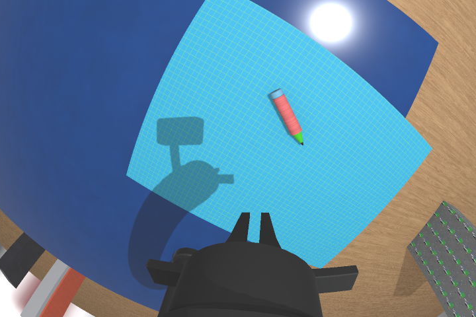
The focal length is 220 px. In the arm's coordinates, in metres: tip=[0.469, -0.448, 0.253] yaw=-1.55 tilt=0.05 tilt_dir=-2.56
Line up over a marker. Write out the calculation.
Marker: at (287, 114)
Where the gripper would land: (260, 128)
Error right in the picture ≈ 0.040 m
Error up in the picture ≈ 0.026 m
Picture right, in the arm's axes = (cos(yaw), sin(yaw)) = (cos(-1.55), sin(-1.55)) = (0.021, -1.000)
Picture up, in the arm's axes = (-sin(yaw), cos(yaw)) = (1.000, 0.021)
Move = error right · picture right + error up · picture up = 0.040 · (0.021, -1.000) + 0.026 · (1.000, 0.021) = (0.027, -0.039) m
New position = tip + move = (0.469, -0.448) + (0.027, -0.039) = (0.496, -0.487) m
Length of the move = √(0.027² + (-0.039)²) = 0.047 m
Lined up to begin with (within 0.02 m)? 0.047 ≥ 0.02, so no
